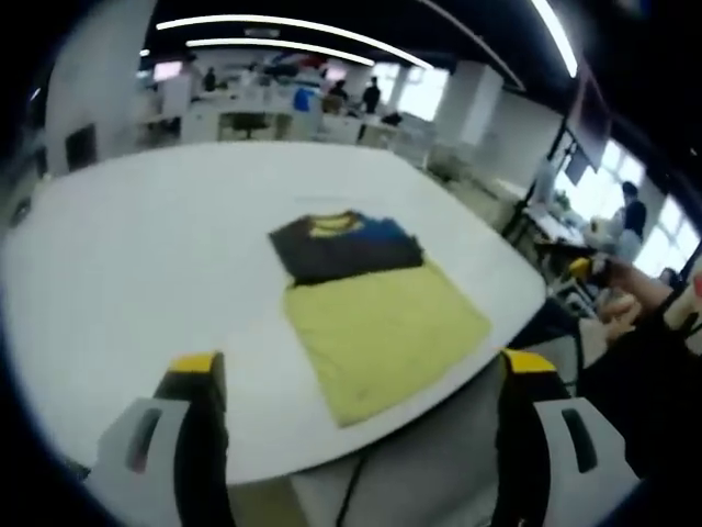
How far apart are the spot at 428,258 and the spot at 352,349 in real space, point to point?
A: 59.7 cm B: 31.6 cm
Answer:
B
Measure how far the spot at 372,236 and the spot at 444,204 are from each other.
A: 30.6 cm B: 49.6 cm C: 18.9 cm
Answer:
B
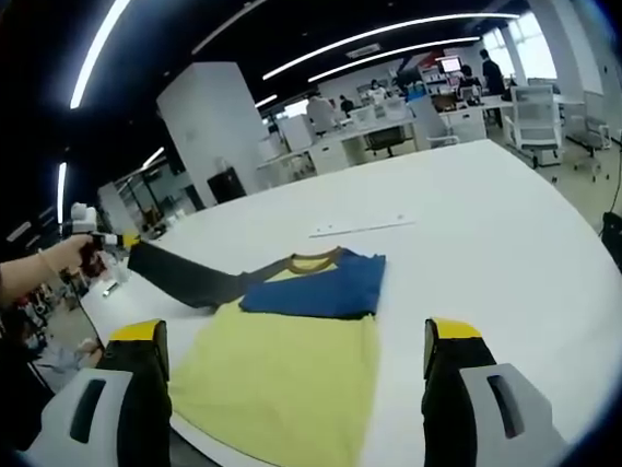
How far apart are the spot at 338,144 and the spot at 330,305 in real space, point to point?
A: 223.6 cm B: 113.3 cm C: 159.2 cm
Answer:
A
Measure how far the spot at 395,101 and the spot at 152,96 are from each other.
A: 356.3 cm B: 627.9 cm C: 114.7 cm D: 202.2 cm
Answer:
A
